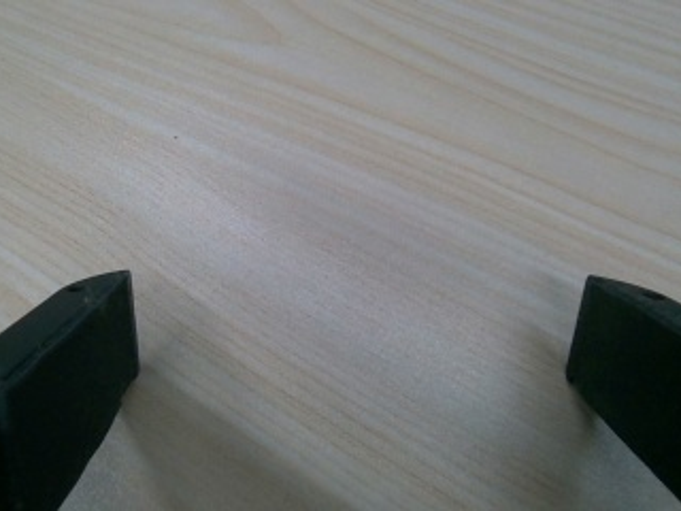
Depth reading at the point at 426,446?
~93 mm
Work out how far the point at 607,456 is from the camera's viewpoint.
~95 mm
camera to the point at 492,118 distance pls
~135 mm
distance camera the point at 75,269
~105 mm
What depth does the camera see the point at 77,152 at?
~120 mm
